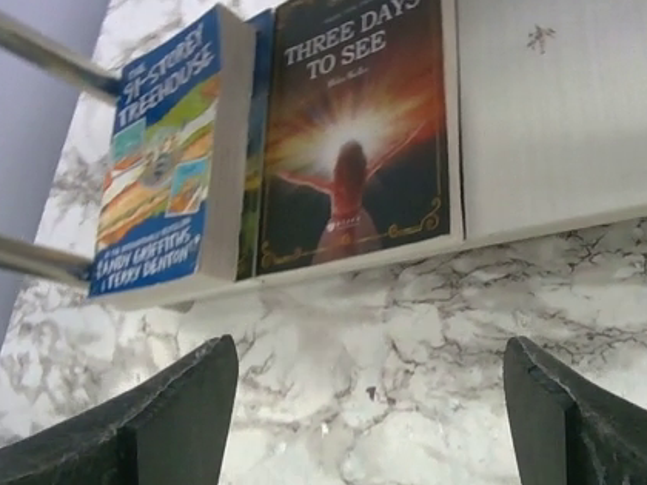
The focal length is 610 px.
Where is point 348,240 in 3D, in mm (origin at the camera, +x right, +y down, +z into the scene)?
(16, -1, 355)

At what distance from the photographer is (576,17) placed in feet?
1.037

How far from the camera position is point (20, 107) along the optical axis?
30.38 inches

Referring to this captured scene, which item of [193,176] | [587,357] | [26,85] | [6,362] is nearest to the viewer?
[587,357]

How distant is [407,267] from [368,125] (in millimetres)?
104

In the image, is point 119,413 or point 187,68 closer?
point 119,413

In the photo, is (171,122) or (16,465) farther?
(171,122)

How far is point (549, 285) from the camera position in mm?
349

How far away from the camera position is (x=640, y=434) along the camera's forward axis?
78 millimetres

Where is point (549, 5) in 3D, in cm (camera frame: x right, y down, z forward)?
(12.6, -13.2, 32.9)

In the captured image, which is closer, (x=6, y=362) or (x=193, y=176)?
(x=193, y=176)

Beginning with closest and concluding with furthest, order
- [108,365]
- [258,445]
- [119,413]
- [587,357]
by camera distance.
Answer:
[119,413], [587,357], [258,445], [108,365]

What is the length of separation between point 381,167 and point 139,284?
0.190 meters

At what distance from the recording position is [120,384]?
57.8 centimetres

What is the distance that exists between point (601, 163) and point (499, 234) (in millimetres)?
62

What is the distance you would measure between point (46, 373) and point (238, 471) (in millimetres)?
303

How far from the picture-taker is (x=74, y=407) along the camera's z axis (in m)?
0.613

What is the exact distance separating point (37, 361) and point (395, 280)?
1.481ft

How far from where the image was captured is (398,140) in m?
0.351

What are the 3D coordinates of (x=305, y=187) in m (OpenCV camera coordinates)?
(-0.010, -0.035, 0.392)

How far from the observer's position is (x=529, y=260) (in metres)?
0.362

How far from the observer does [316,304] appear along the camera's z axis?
1.502 ft

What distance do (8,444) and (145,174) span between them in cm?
39.4
